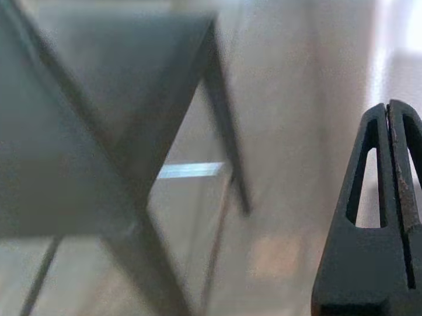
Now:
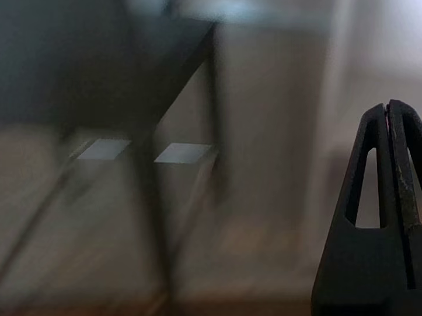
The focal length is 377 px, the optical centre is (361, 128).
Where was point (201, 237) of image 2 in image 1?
[230, 259]
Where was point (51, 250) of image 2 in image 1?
[71, 292]
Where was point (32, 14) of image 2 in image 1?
out of view
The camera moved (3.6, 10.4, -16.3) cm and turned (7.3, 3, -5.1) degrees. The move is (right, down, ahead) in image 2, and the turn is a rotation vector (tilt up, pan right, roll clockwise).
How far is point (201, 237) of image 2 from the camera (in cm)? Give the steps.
Match in image 1: (230, 259)
Lens distortion: small
Without the rotation = (230, 259) rotated by (-7.3, -3, 5.1) degrees = (185, 305)
Shift in y = 305 − 237 = 68 px
Pixels from centre = 305 − 128 = 177 px
Depth = (focal length × move down − pixels from centre × move ahead) ÷ shift = (377 × 10.4 − 177 × (-16.3)) ÷ 68 = (3920.8 − (-2885.1)) ÷ 68 = 6805.9 ÷ 68 = 100.1 cm
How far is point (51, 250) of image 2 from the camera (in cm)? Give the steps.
Match in image 1: (71, 292)
Lens distortion: too large to triangulate
Estimated depth ≈ 88.5 cm
